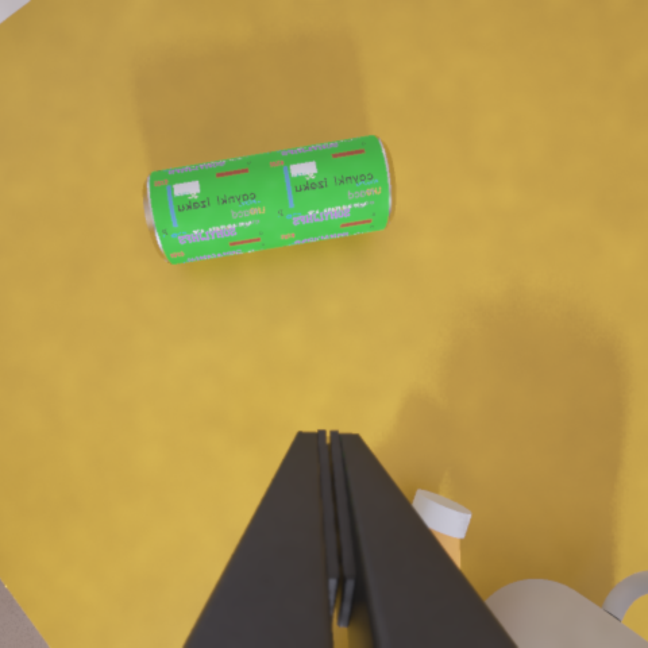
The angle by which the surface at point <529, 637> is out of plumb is 2°.
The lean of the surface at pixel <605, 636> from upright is 1°.
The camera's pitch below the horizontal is 84°.
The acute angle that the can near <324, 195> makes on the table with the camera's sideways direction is 10°.
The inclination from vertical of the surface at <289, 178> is 88°.
